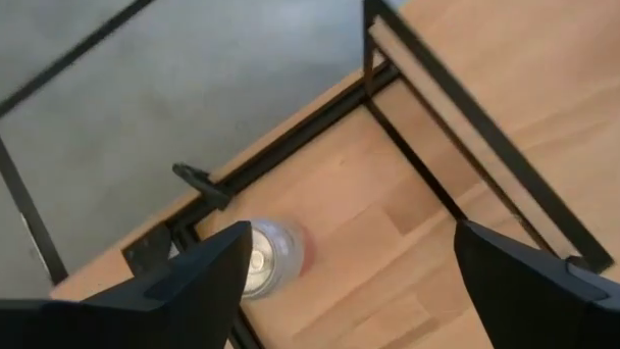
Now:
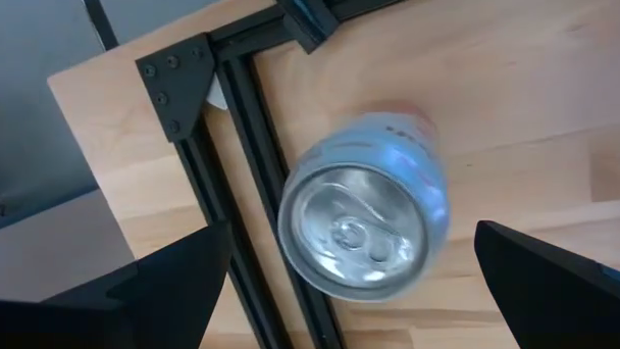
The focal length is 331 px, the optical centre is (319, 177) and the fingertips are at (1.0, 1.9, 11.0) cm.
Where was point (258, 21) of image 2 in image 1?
[192, 205]
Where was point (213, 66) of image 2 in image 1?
[170, 237]
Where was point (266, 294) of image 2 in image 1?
out of view
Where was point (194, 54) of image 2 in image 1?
[158, 234]
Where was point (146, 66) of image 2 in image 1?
[128, 252]
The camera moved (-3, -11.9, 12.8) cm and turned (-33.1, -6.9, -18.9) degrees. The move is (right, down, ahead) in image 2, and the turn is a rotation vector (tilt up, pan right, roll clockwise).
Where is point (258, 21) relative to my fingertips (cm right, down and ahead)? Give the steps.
Same point in image 1: (192, 205)
Lens distortion: small
Without the rotation = (192, 205) rotated by (33.1, 6.9, 18.9) degrees = (252, -39)
Parallax in y = -39 - 21 = -60 px
Pixels from centre = -39 - 177 = -216 px
Depth = (focal length × move down - pixels from centre × move ahead) / parallax = (331 × (-11.9) - (-216) × 12.8) / (-60) = (-3938.9 - (-2764.8)) / (-60) = -1174.1 / (-60) = 19.6 cm
Right of the camera = (x - centre x) × depth / focal length = (258 - 319) × 19.6 / 331 = -3.6 cm
Down from the camera = (y - centre y) × depth / focal length = (21 - 177) × 19.6 / 331 = -9.2 cm
From the fingertips = (right, down, depth) - fingertips = (-3.6, -9.2, 19.6) - (1.0, 1.9, 11.0) = (-4.6, -11.1, 8.6) cm
Between the fingers? no
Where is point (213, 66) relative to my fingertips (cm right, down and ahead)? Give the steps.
Same point in image 1: (170, 237)
Lens distortion: small
Without the rotation = (170, 237) rotated by (33.1, 6.9, 18.9) degrees = (224, -8)
Parallax in y = -8 - 66 = -74 px
Pixels from centre = -8 - 177 = -185 px
Depth = (focal length × move down - pixels from centre × move ahead) / parallax = (331 × (-11.9) - (-185) × 12.8) / (-74) = (-3938.9 - (-2368)) / (-74) = -1570.9 / (-74) = 21.2 cm
Right of the camera = (x - centre x) × depth / focal length = (213 - 319) × 21.2 / 331 = -6.8 cm
Down from the camera = (y - centre y) × depth / focal length = (66 - 177) × 21.2 / 331 = -7.1 cm
From the fingertips = (right, down, depth) - fingertips = (-6.8, -7.1, 21.2) - (1.0, 1.9, 11.0) = (-7.8, -9.0, 10.2) cm
Between the fingers? no
